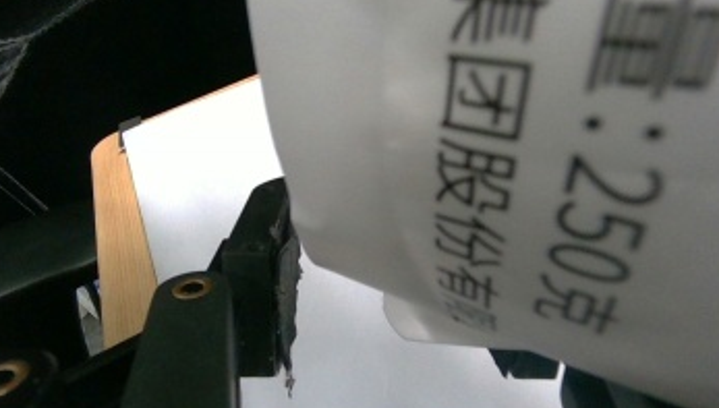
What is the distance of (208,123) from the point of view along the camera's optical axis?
35.3 centimetres

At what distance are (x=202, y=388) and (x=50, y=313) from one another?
1.210 ft

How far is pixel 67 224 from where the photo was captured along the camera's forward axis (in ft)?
1.179

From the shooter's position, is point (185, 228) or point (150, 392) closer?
point (150, 392)

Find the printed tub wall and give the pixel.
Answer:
(523, 133)

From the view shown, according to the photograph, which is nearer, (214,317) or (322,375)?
(214,317)

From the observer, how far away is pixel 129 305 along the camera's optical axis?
0.264 m

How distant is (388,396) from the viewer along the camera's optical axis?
0.186m

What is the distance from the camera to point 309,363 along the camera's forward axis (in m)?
0.199

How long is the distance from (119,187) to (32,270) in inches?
3.46

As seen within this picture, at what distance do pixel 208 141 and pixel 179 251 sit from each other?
0.337 feet

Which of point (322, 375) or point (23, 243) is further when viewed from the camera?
point (23, 243)

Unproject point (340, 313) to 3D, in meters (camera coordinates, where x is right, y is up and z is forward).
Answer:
(-0.009, -0.052, 0.214)

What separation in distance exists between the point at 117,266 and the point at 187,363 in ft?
0.874

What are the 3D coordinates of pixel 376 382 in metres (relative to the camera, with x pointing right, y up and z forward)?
(0.007, -0.074, 0.190)

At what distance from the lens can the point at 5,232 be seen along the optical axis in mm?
361

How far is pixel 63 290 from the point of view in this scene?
0.334 metres

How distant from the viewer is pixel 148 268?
278 millimetres
